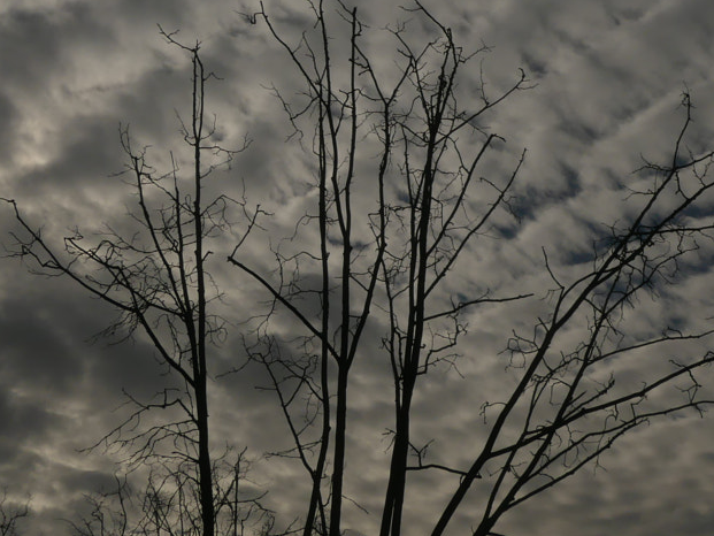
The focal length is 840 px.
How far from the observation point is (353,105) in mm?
2541

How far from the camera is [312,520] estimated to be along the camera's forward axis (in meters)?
2.21

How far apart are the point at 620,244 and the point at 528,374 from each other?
44 centimetres

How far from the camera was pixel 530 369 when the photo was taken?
201 cm

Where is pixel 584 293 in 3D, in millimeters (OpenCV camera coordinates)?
(596, 69, 2157)

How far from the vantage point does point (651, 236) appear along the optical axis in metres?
2.11

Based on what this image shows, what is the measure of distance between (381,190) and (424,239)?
307 mm

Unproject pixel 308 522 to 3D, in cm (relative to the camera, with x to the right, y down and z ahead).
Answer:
(-12, 65, 219)

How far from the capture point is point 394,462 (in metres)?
1.97

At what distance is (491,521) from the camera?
76.4 inches

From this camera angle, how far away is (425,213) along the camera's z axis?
7.38 ft

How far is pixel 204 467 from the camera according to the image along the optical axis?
6.98 ft

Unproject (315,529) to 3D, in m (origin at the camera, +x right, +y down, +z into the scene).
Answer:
(-0.11, 0.74, 2.43)

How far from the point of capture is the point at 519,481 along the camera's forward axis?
6.48 ft
